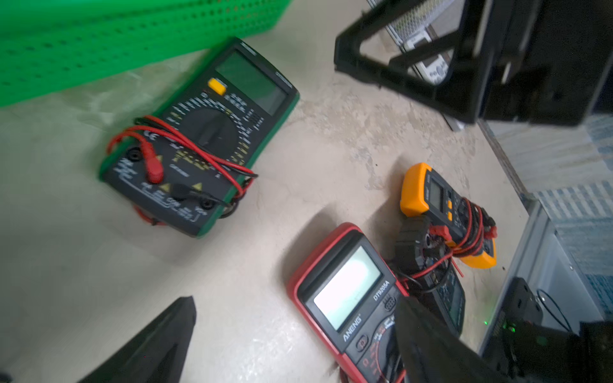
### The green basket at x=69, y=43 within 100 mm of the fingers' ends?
No

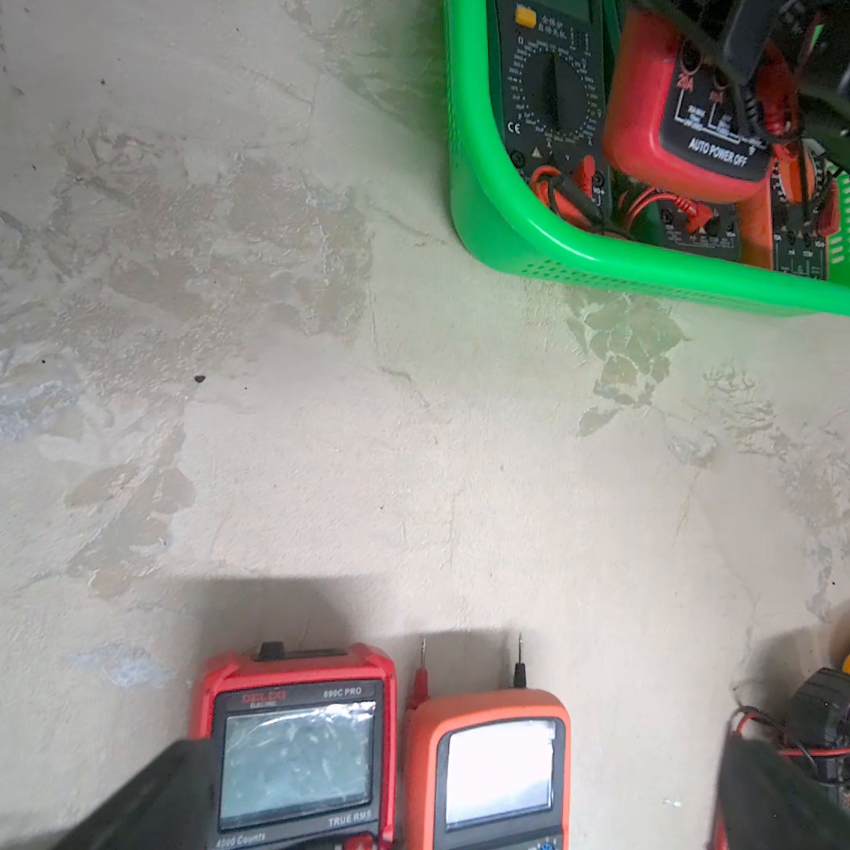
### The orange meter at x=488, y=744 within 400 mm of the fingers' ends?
Yes

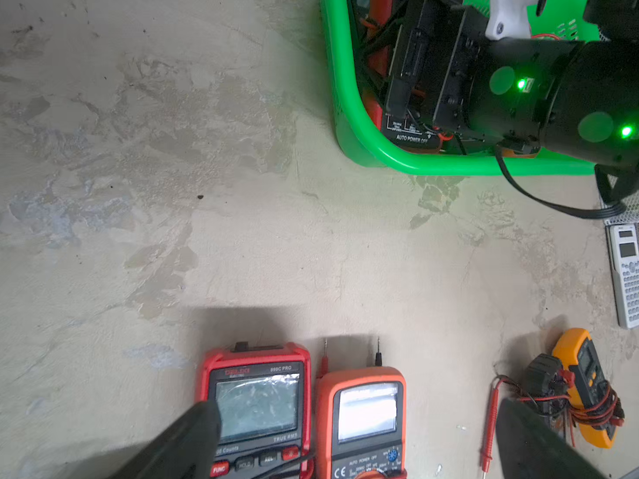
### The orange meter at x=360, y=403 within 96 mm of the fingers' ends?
No

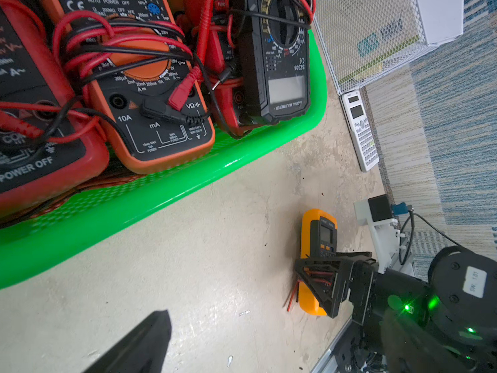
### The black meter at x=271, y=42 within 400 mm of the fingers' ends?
Yes

